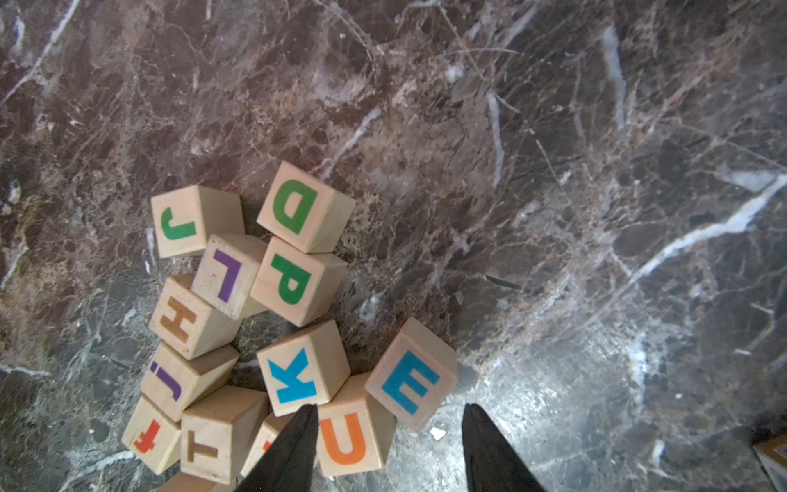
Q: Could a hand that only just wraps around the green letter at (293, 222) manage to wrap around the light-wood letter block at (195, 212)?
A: no
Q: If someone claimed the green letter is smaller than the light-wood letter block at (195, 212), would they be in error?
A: no
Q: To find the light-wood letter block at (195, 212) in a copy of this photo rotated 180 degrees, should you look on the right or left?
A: right
